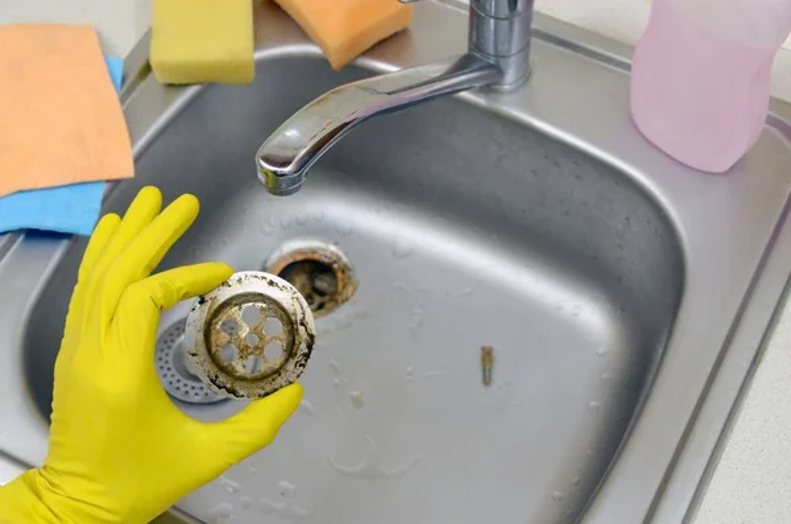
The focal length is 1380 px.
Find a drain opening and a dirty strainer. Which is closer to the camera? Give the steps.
Drain opening: at (315, 273), depth ≈ 100.1 cm
Dirty strainer: at (249, 335), depth ≈ 89.8 cm
Depths: 89.8 < 100.1
Closer to the camera: dirty strainer
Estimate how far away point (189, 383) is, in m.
0.93
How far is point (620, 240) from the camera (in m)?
0.92
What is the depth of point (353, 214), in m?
1.02
